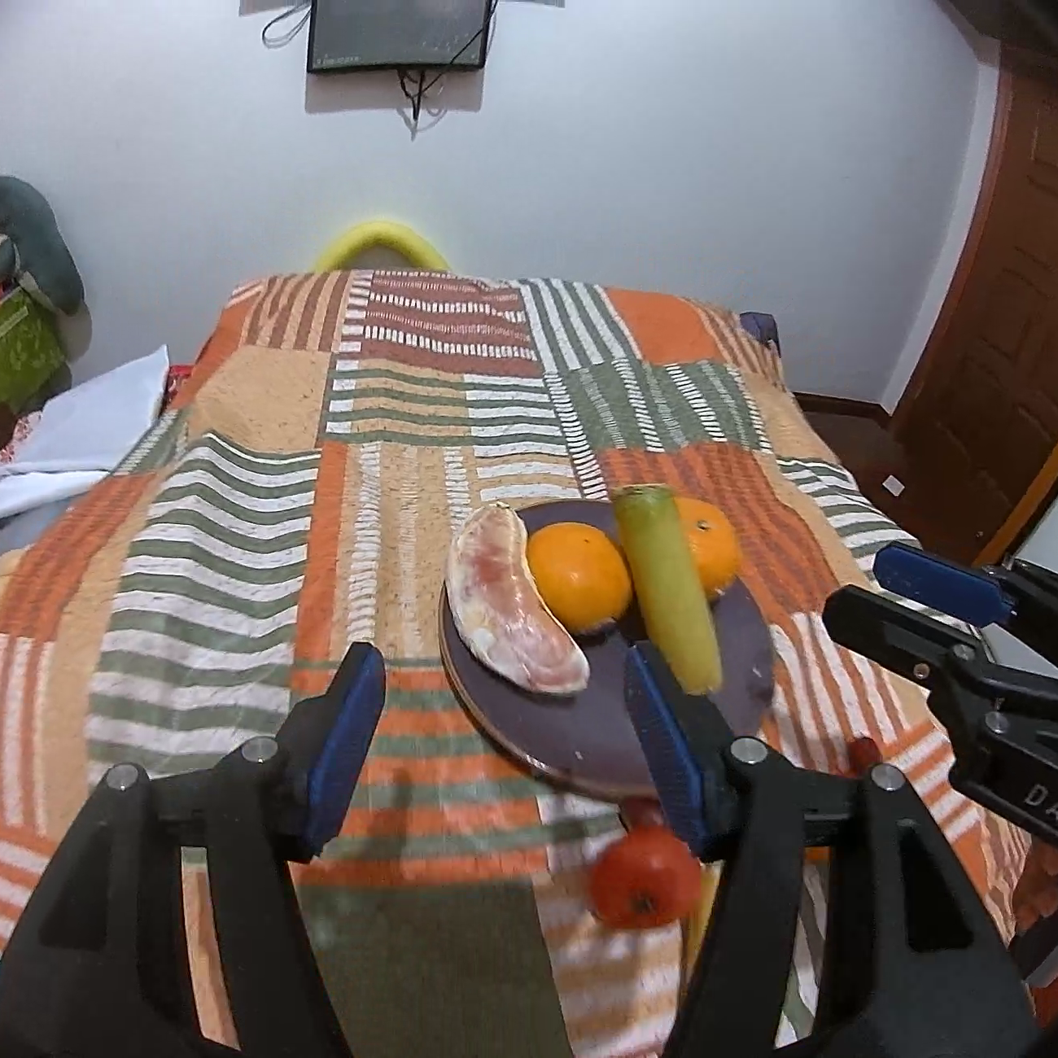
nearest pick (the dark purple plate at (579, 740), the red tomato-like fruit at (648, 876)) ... the red tomato-like fruit
